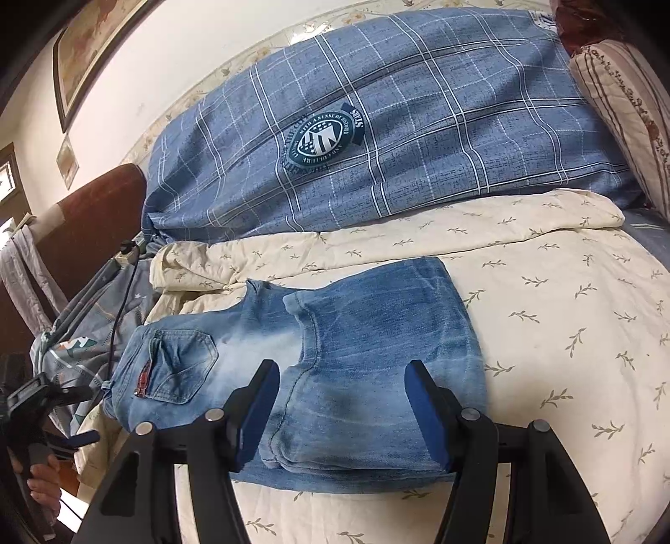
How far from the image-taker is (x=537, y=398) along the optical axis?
0.402 ft

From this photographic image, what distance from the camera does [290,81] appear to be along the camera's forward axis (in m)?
0.356

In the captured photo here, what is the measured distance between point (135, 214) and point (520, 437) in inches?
46.86

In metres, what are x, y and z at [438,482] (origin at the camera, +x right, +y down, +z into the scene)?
(0.059, 0.112, 0.114)

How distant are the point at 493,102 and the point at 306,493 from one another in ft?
1.750

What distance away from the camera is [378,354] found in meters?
0.174

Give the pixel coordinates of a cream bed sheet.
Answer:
(565, 314)

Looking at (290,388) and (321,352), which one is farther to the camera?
(321,352)

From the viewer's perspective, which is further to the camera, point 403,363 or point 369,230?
point 369,230

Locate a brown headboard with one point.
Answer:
(84, 234)

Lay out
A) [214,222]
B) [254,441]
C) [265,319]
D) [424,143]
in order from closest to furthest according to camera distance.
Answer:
[254,441] < [265,319] < [424,143] < [214,222]

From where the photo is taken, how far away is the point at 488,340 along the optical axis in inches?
6.83

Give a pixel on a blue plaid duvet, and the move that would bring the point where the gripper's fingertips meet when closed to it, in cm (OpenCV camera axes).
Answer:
(398, 126), offset (9.3, -30.8, 21.3)

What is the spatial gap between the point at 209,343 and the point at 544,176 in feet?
1.729

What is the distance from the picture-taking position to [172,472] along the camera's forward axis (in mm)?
54

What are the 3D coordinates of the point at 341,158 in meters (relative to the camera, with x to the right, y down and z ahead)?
(0.003, -0.226, 0.384)

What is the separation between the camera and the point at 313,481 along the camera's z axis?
0.425ft

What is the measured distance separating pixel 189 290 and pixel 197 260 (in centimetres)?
6.1

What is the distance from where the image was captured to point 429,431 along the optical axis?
0.255 ft

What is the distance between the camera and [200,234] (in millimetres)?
479

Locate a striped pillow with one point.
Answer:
[624, 109]
